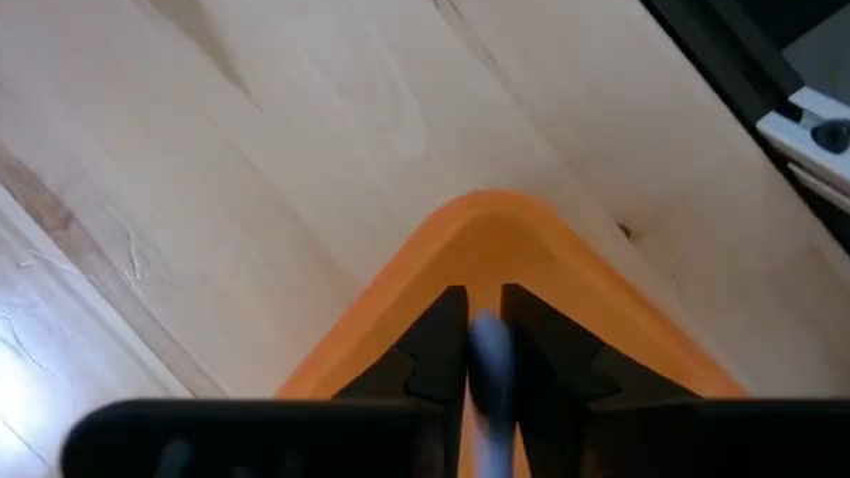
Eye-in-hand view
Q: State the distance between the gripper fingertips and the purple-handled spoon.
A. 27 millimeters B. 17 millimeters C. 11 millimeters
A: A
